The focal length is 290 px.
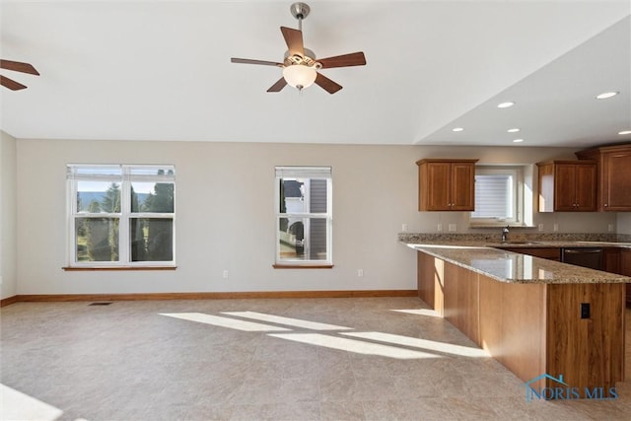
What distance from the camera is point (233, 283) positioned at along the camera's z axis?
4.46m

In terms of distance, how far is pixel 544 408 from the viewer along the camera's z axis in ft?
6.55

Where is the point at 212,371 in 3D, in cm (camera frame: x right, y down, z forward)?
(-87, 136, 245)

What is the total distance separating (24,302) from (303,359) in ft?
14.6

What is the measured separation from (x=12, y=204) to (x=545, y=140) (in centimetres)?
784

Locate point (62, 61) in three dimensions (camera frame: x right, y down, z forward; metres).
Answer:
(-2.54, -1.50, 2.91)

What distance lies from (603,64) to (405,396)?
108 inches

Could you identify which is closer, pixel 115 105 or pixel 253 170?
pixel 115 105

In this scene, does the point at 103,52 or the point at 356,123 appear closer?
the point at 103,52

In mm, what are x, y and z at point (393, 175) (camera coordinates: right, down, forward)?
(1244, -563, 4590)

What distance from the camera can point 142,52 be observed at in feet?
9.16

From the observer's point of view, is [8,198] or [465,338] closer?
[465,338]

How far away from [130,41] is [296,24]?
1.55 m

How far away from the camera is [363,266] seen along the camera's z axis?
4.55 m

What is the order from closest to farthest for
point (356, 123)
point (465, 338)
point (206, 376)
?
1. point (206, 376)
2. point (465, 338)
3. point (356, 123)

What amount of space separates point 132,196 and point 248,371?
3.45 metres

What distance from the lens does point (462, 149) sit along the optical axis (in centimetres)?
462

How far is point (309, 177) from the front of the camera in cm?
459

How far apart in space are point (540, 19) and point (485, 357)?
2770mm

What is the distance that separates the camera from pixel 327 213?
4.62 meters

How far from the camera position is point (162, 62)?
2910mm

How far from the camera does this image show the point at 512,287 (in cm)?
247

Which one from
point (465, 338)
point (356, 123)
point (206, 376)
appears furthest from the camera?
point (356, 123)
